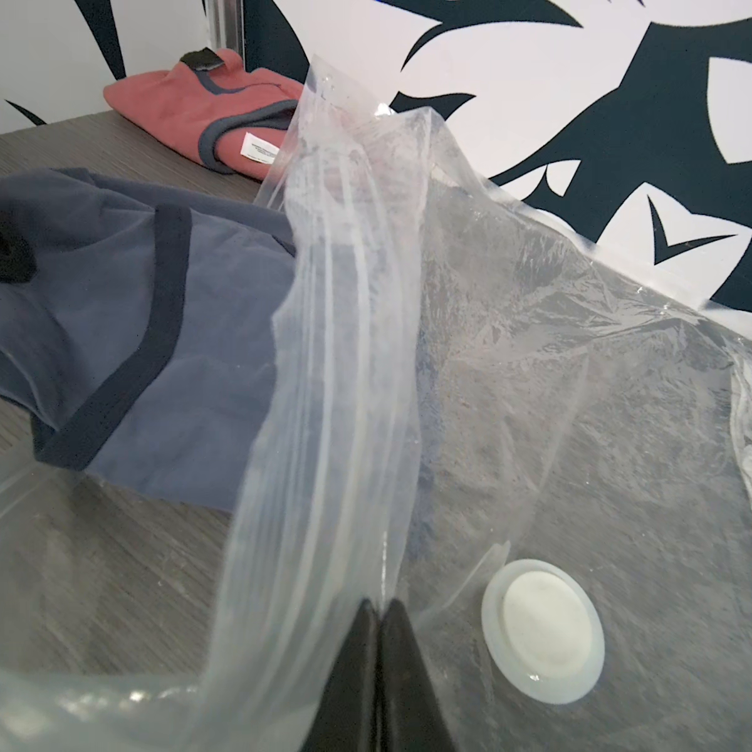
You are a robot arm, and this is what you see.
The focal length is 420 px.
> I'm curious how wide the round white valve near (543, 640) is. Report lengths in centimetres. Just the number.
5.5
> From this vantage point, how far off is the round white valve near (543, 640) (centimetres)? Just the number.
19.0
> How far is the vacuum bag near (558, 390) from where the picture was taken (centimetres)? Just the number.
29.4
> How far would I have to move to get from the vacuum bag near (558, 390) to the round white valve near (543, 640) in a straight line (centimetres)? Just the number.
15.4
